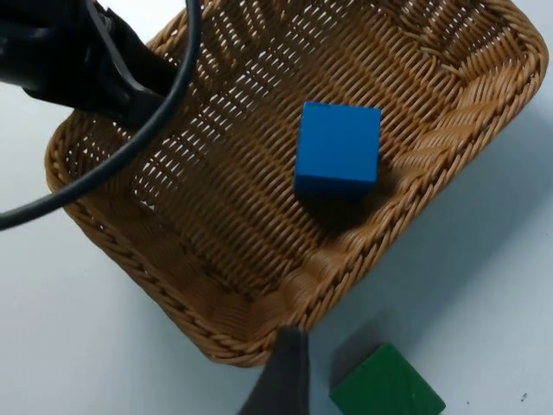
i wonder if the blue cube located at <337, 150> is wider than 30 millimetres yep
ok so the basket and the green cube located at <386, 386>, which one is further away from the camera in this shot the basket
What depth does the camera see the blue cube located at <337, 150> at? 332 millimetres
